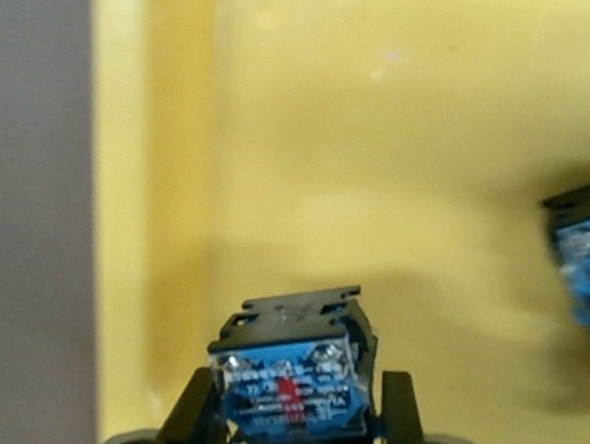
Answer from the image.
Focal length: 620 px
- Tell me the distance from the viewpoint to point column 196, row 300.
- Point column 196, row 300 sits about 20.3 centimeters away.
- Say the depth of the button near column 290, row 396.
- 14.6 centimeters from the camera.
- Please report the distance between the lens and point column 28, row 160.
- About 20.9 centimeters.
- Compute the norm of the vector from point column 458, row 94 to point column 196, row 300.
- Around 10.4 centimeters.
